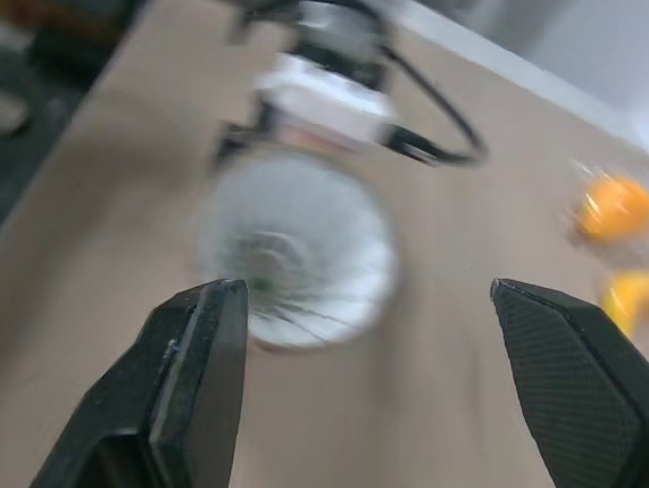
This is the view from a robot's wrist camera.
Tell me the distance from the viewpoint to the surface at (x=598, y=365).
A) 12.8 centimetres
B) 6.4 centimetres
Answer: B
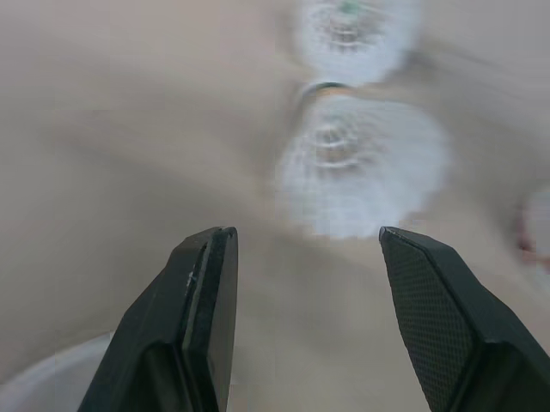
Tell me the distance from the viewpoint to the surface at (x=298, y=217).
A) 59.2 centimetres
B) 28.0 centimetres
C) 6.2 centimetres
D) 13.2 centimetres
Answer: D
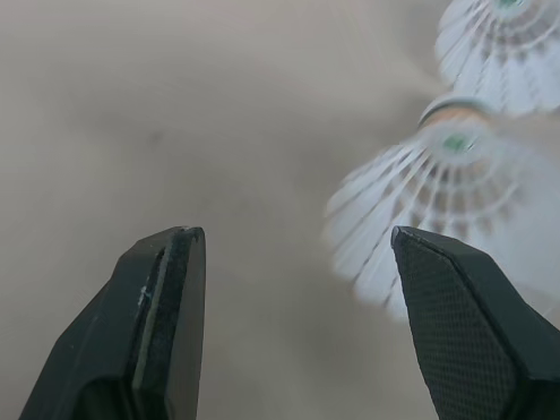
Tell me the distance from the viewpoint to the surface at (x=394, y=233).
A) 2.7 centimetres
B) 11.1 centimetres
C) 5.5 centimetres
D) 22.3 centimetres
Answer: B
